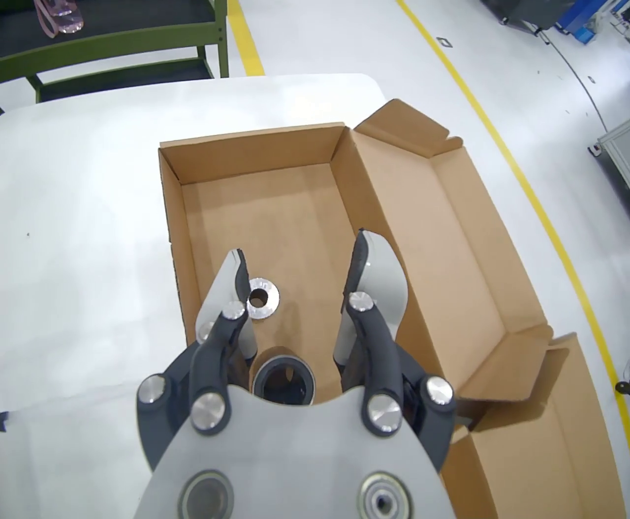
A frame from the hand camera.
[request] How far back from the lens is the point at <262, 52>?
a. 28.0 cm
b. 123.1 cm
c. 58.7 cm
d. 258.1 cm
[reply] b. 123.1 cm
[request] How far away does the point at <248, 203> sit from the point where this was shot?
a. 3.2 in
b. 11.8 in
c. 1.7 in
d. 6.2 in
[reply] b. 11.8 in
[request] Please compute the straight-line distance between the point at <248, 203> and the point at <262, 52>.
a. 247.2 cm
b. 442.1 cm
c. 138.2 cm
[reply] c. 138.2 cm
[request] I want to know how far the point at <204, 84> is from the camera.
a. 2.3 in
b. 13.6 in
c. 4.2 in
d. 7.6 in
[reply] b. 13.6 in
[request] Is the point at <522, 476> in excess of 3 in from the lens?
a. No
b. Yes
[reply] b. Yes
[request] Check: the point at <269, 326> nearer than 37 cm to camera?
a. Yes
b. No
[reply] a. Yes
